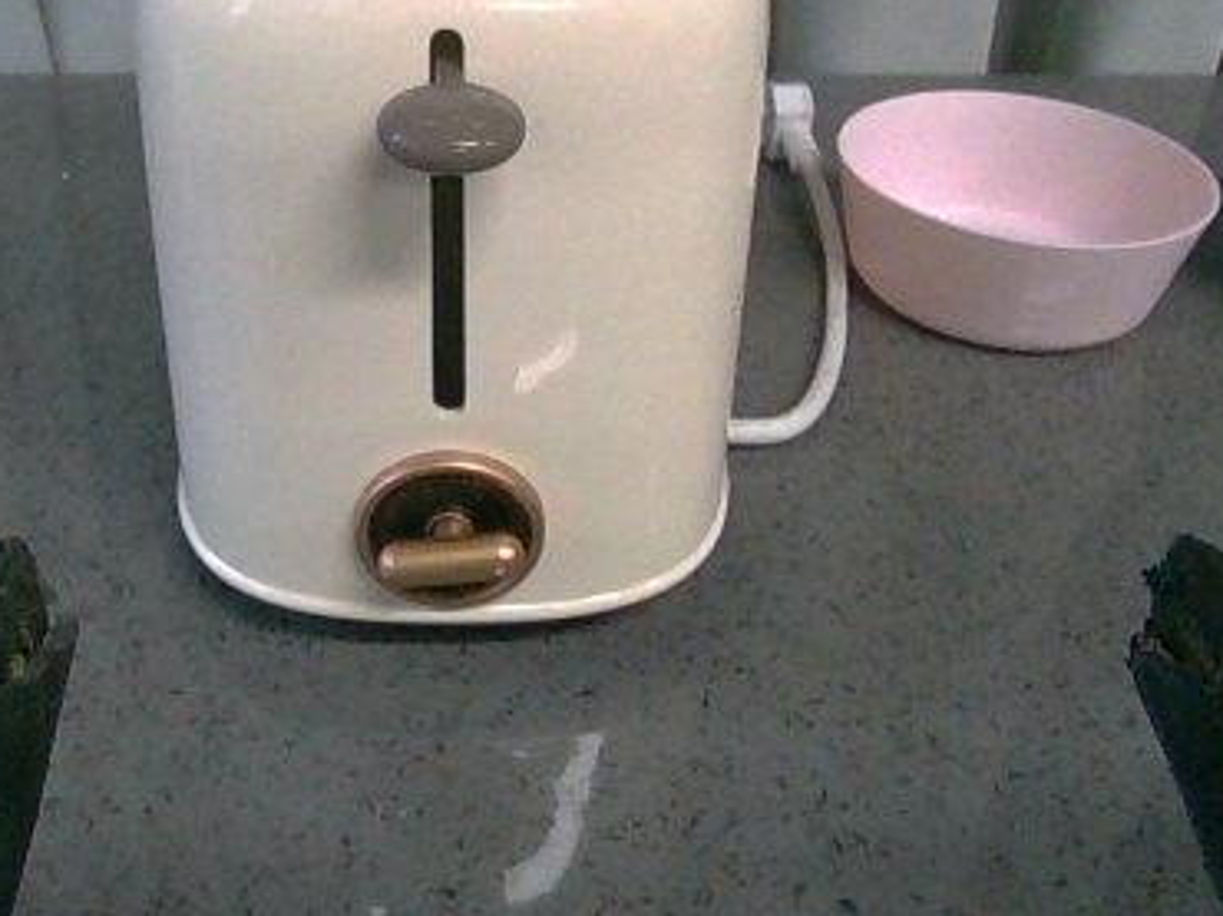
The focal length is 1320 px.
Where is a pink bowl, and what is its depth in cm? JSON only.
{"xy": [1042, 209], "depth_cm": 47.6}
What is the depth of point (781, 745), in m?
0.279
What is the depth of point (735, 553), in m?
0.331
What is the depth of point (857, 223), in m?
0.430
